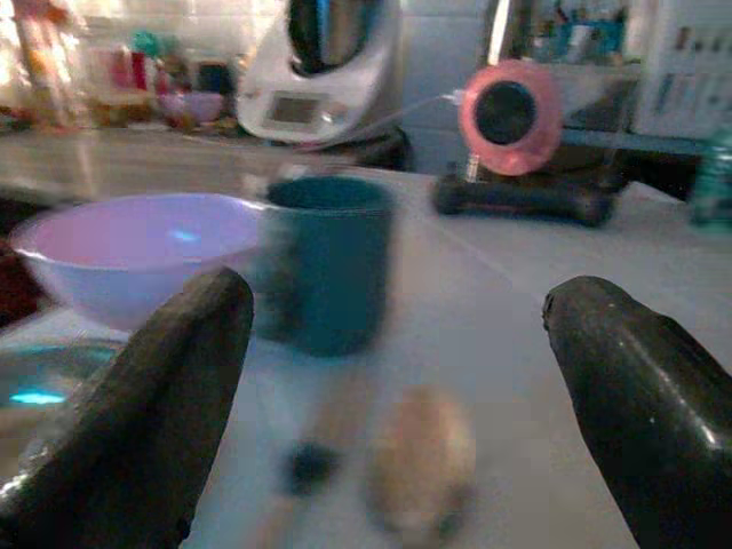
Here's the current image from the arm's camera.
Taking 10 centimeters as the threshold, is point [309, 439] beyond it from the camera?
yes

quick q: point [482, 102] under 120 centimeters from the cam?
yes

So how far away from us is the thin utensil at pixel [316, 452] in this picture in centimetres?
approx. 19.9 centimeters

